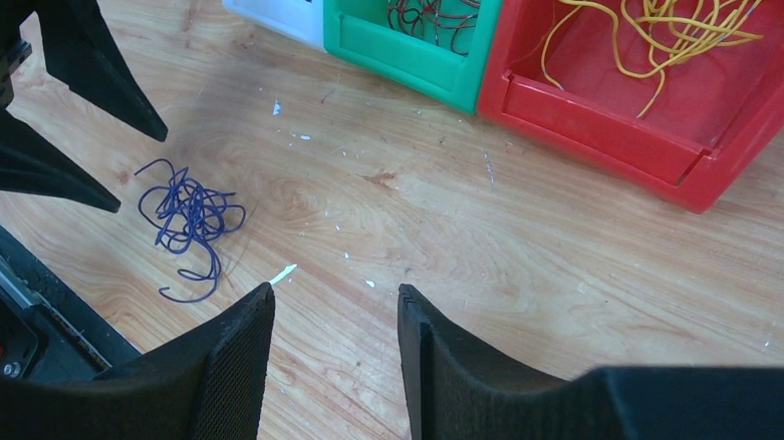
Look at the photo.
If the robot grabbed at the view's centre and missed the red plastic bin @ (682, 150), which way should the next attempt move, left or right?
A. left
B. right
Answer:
B.
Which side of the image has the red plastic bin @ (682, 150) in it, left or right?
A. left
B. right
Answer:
B.
